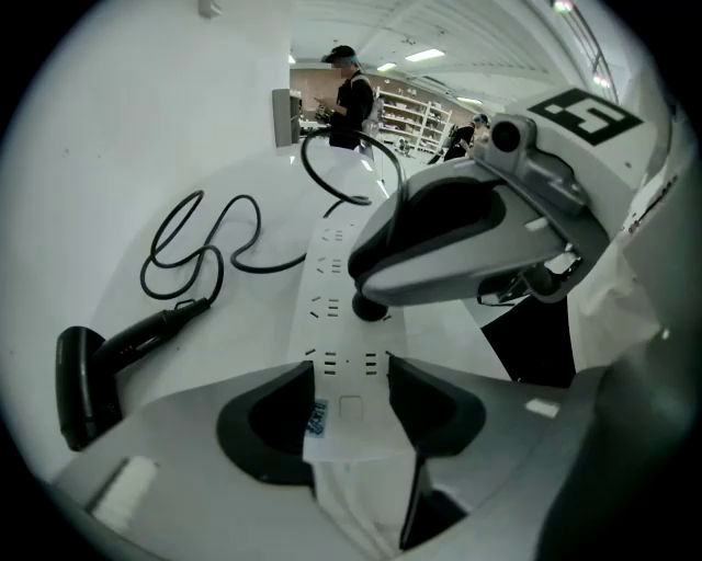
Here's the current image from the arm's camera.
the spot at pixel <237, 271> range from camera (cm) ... 17.0
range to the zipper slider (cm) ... not in frame
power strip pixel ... <330, 275>
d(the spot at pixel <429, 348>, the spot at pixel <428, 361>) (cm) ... 1.2
